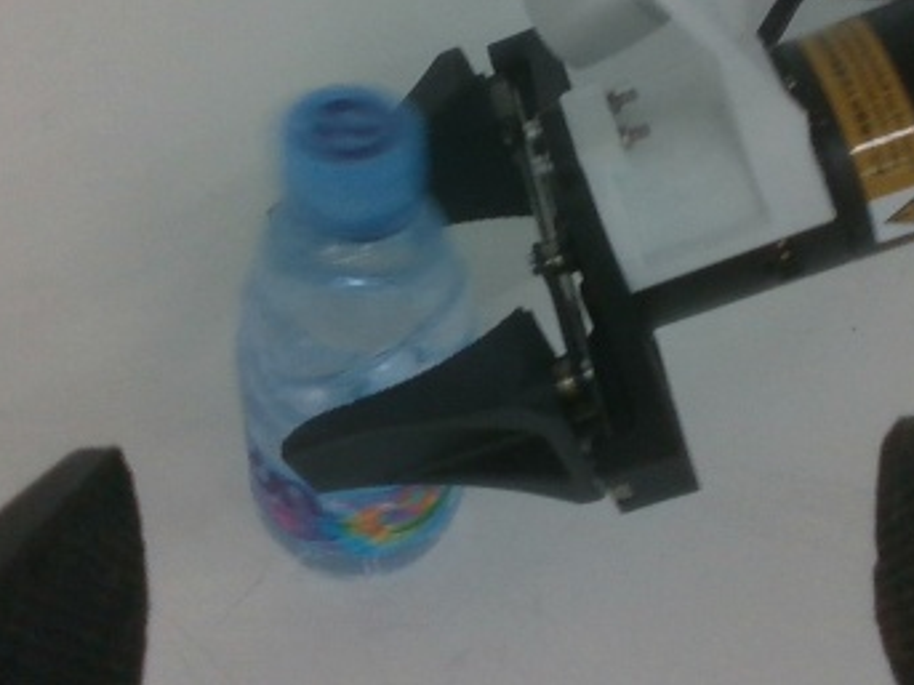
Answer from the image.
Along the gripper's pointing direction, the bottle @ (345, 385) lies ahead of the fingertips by 0.150 m.
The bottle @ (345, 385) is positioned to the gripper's left.
